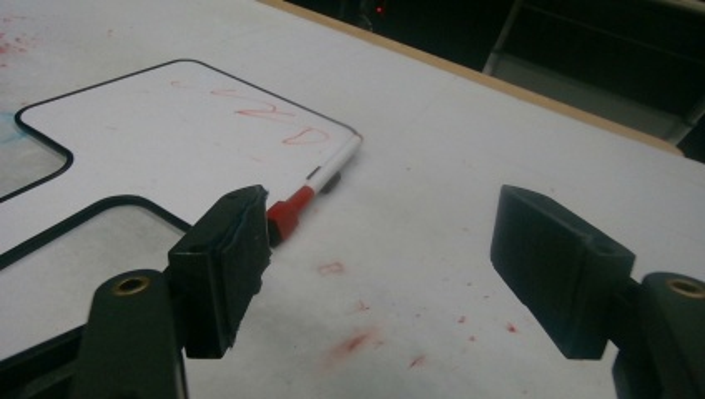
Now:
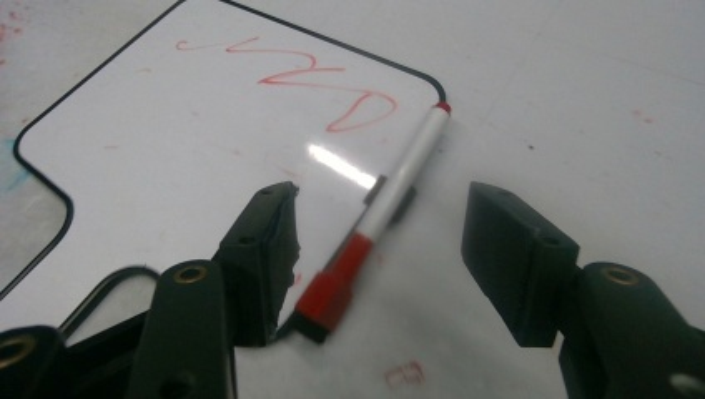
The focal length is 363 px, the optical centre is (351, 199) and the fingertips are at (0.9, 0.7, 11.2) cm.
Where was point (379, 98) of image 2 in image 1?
[318, 132]
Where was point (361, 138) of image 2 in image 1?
[305, 149]
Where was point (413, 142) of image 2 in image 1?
[339, 152]
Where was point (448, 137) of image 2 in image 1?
[358, 157]
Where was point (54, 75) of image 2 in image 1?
[56, 81]
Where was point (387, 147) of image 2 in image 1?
[322, 155]
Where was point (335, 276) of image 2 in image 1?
[290, 205]
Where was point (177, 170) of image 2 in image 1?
[169, 147]
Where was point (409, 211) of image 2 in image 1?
[335, 188]
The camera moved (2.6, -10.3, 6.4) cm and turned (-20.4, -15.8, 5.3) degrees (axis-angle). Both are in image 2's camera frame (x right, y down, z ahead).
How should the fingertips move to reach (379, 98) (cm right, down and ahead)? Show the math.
Same point in image 1: (318, 132)
Lens distortion: small
Corrected for the turn = (318, 132) rotated by (20.4, 15.8, -5.3) degrees = (409, -21)
Shift in y = -21 − 98 = -119 px
Pixels from centre = -21 − 199 = -220 px
Depth = (focal length × move down − pixels from centre × move ahead) / shift = (363 × (-10.3) − (-220) × 6.4) / (-119) = (-3738.9 − (-1408)) / (-119) = -2330.9 / (-119) = 19.6 cm
Right of the camera = (x − centre x) × depth / focal length = (379 − 351) × 19.6 / 363 = 1.5 cm
Down from the camera = (y − centre y) × depth / focal length = (98 − 199) × 19.6 / 363 = -5.5 cm
Offset = (right, down, depth) − fingertips = (1.5, -5.5, 19.6) − (0.9, 0.7, 11.2) = (0.6, -6.2, 8.4) cm
Between the fingers? no
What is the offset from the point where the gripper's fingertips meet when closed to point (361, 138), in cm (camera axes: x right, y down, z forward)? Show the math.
Same point in image 1: (305, 149)
Lens distortion: small
Corrected for the turn = (305, 149) rotated by (20.4, 15.8, -5.3) degrees = (396, 4)
Shift in y = 4 − 138 = -134 px
Pixels from centre = 4 − 199 = -195 px
Depth = (focal length × move down − pixels from centre × move ahead) / shift = (363 × (-10.3) − (-195) × 6.4) / (-134) = (-3738.9 − (-1248)) / (-134) = -2490.9 / (-134) = 18.6 cm
Right of the camera = (x − centre x) × depth / focal length = (361 − 351) × 18.6 / 363 = 0.5 cm
Down from the camera = (y − centre y) × depth / focal length = (138 − 199) × 18.6 / 363 = -3.1 cm
Offset = (right, down, depth) − fingertips = (0.5, -3.1, 18.6) − (0.9, 0.7, 11.2) = (-0.4, -3.8, 7.4) cm
Between the fingers? no
